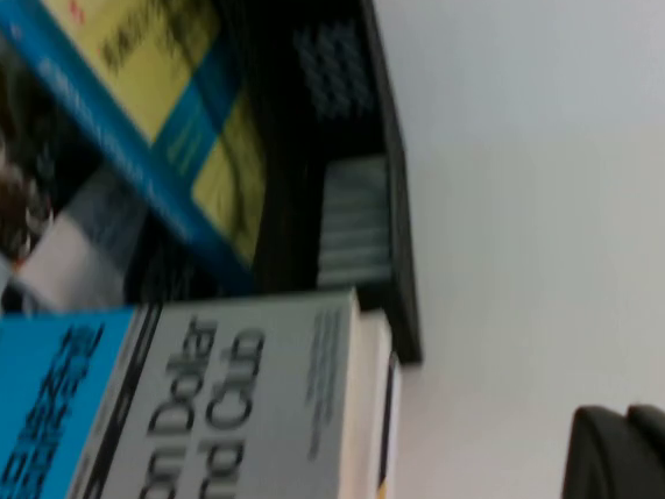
[INFO] front-most of point x=122, y=392, point x=613, y=378: point x=122, y=392
[INFO] range point x=129, y=270 to point x=400, y=471: 201 mm
[INFO] point x=129, y=270 depth estimate: 434 mm
[INFO] camera-nearest of point x=366, y=102 and point x=207, y=91: point x=207, y=91
[INFO] further back: point x=400, y=471 or point x=664, y=120: point x=664, y=120
